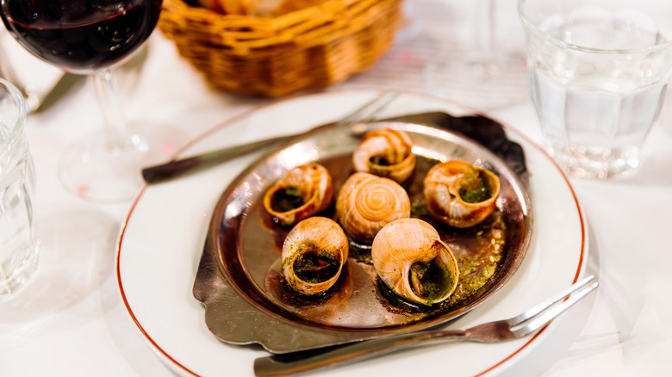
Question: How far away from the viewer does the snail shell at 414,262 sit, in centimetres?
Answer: Around 43 centimetres.

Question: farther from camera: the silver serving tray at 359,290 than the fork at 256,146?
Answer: No.

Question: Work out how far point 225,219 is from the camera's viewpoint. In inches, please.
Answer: Around 19 inches.

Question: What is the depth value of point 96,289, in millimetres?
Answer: Around 478 millimetres.

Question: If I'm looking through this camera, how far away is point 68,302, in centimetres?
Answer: Around 47 centimetres.

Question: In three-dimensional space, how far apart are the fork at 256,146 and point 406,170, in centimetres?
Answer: Around 9 centimetres.

